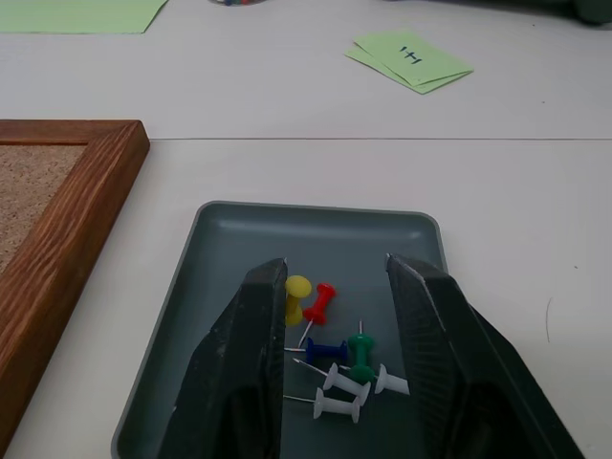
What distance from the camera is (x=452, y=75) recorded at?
0.844 ft

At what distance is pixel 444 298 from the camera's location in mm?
70

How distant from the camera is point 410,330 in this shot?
79 millimetres

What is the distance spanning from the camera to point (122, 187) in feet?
0.535

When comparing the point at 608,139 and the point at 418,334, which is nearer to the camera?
the point at 418,334

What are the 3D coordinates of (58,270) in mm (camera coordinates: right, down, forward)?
(-80, 13, 122)

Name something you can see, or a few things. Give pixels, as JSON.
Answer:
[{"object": "dark-grey tray", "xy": [316, 234]}]

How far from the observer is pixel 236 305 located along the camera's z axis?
2.79 inches

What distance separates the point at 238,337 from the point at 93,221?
0.344ft

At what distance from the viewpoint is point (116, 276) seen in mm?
139

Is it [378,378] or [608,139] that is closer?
[378,378]

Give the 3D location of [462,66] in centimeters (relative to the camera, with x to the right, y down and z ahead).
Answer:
(11.5, -11.8, 26.6)

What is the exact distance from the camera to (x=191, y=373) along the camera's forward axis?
2.36 inches

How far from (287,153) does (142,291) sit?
10.0 centimetres

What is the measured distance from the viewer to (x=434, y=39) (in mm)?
295

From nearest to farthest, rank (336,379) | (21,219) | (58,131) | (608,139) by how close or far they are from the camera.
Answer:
(336,379) → (21,219) → (58,131) → (608,139)

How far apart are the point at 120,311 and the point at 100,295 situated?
10 millimetres

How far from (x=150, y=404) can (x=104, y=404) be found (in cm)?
1.5
